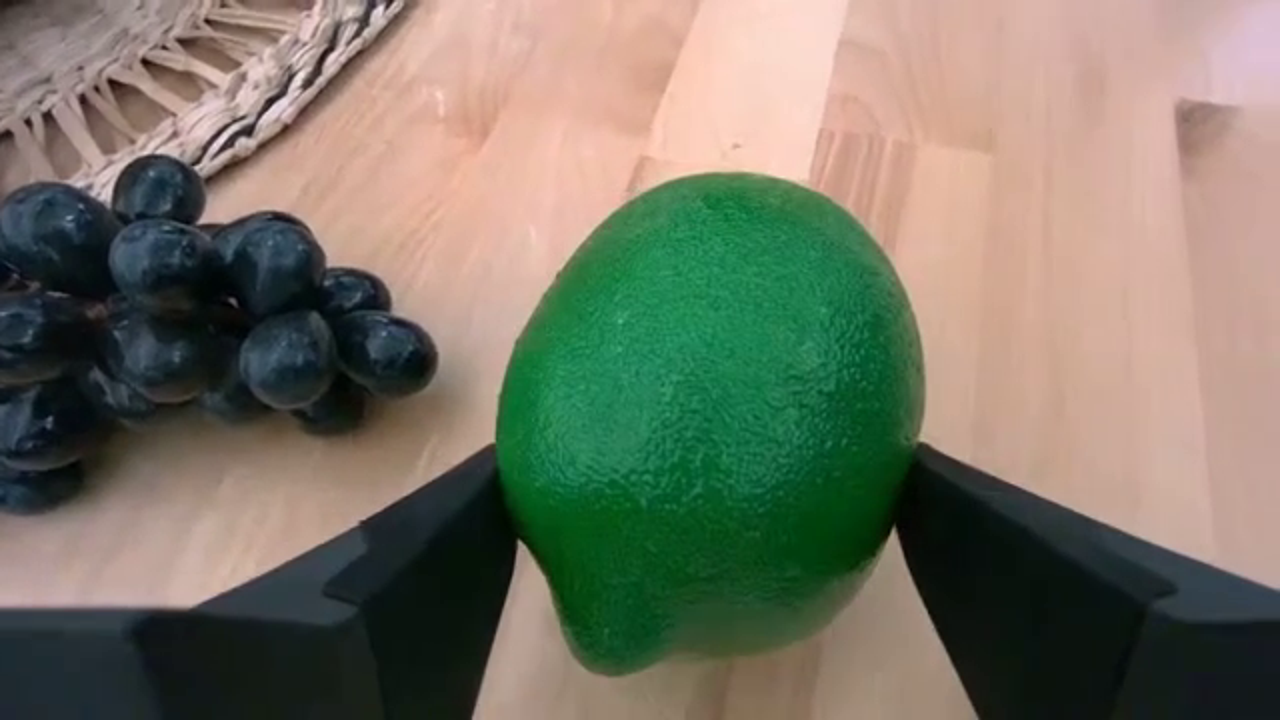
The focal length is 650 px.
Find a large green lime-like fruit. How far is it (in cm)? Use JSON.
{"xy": [713, 401], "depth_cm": 7.9}
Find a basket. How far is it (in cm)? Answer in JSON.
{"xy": [181, 79], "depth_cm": 20.5}
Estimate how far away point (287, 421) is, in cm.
15.0
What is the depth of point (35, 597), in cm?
13.4
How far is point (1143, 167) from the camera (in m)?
0.168
